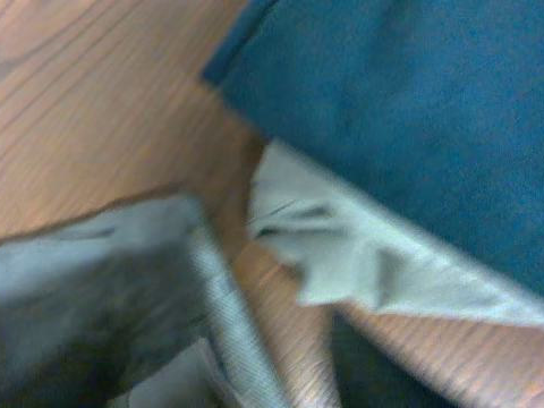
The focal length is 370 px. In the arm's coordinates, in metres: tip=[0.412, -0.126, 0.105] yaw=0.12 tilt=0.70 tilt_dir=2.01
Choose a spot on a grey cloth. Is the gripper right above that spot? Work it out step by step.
Grey cloth: at (43, 329)
Where the gripper would land: (274, 311)
Offset right in the picture: about -0.147 m
Offset up in the picture: about -0.014 m
Picture right, in the arm's axes = (cos(yaw), sin(yaw)) = (cos(0.12), sin(0.12)) = (0.993, 0.120)
Picture up, in the arm's axes = (-sin(yaw), cos(yaw)) = (-0.120, 0.993)
Move = offset right * picture right + offset up * picture up = -0.147 * (0.993, 0.120) + (-0.014) * (-0.120, 0.993) = (-0.144, -0.032) m
Target = tip + move = (0.412, -0.126) + (-0.144, -0.032) = (0.268, -0.158) m
Distance to move = sqrt((-0.144)^2 + (-0.032)^2) = 0.148 m
Lined up (within 0.02 m)? 0.148 >= 0.02, so no
